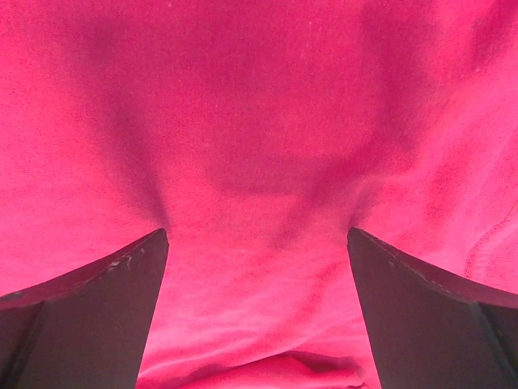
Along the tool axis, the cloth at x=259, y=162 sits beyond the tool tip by 0.014 m.
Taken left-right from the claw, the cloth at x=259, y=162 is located 0.001 m right.
